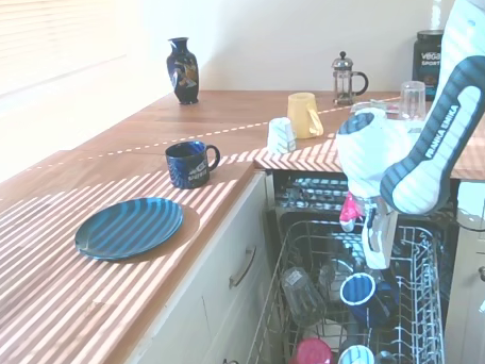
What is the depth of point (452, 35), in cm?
57.1
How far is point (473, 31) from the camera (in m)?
0.547
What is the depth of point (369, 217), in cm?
74.6
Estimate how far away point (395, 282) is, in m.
0.834
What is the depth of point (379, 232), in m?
0.734
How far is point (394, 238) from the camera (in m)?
0.890
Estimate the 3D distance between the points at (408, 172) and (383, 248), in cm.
18.9
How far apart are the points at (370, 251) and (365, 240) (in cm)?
2.3
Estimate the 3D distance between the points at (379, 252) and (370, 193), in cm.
10.4
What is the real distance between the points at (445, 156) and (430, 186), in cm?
4.9
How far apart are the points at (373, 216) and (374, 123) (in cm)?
17.0
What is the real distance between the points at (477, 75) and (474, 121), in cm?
6.3
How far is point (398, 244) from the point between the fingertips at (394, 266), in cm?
4.7
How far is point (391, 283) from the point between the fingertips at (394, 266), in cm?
4.8
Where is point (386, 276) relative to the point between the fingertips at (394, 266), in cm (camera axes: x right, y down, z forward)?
-2.9, 0.4, -5.2
